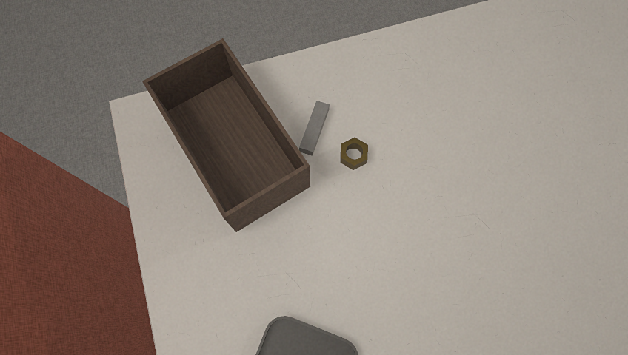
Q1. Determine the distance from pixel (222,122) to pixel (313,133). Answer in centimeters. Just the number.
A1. 14

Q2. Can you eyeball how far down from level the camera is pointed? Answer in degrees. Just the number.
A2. 72

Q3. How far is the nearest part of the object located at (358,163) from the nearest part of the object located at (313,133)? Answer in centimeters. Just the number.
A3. 4

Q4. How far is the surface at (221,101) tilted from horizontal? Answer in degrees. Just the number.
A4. 0

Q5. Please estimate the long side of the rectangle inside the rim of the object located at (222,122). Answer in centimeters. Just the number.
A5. 21

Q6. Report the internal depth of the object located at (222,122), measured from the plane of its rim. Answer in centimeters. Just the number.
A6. 9

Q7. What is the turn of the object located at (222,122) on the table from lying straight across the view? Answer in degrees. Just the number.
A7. 57

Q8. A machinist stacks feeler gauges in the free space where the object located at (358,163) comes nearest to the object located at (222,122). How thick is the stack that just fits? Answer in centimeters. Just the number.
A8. 6

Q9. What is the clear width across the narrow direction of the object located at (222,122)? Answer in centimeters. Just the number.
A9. 11

